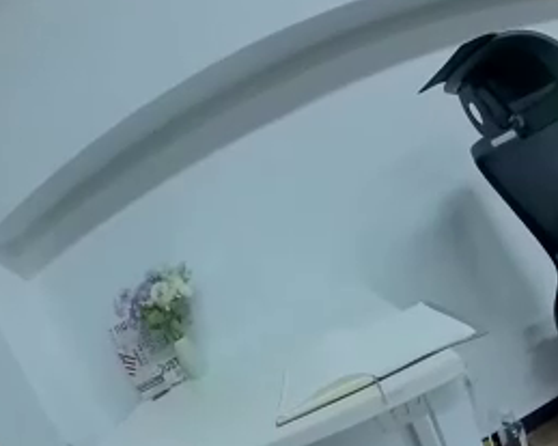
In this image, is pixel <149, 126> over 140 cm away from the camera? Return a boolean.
false
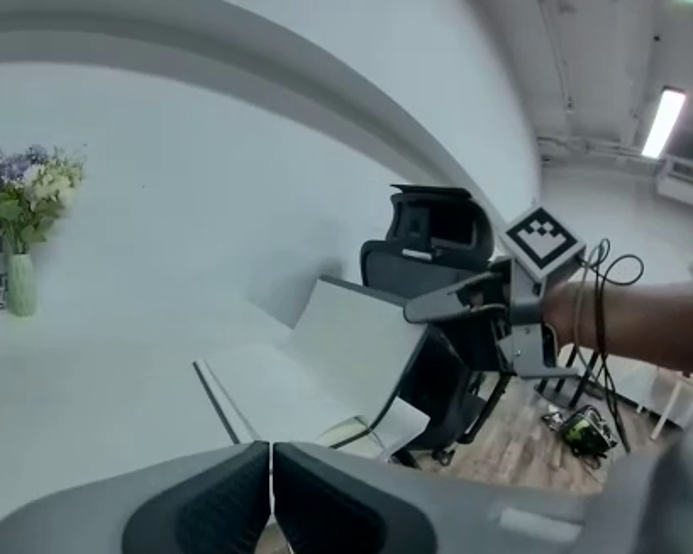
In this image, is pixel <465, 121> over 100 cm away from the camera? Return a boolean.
true
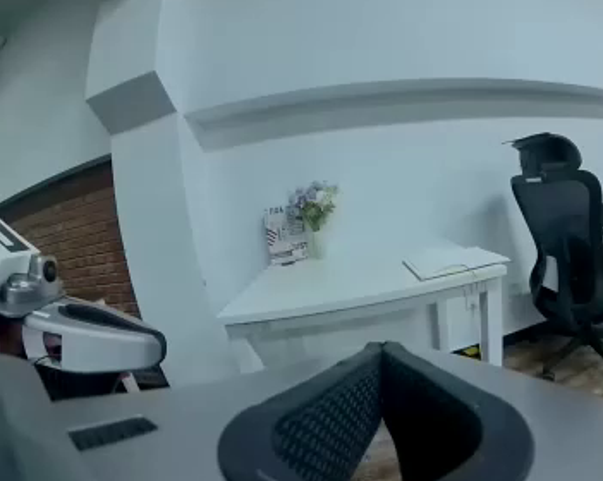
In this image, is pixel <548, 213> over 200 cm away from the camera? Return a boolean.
false
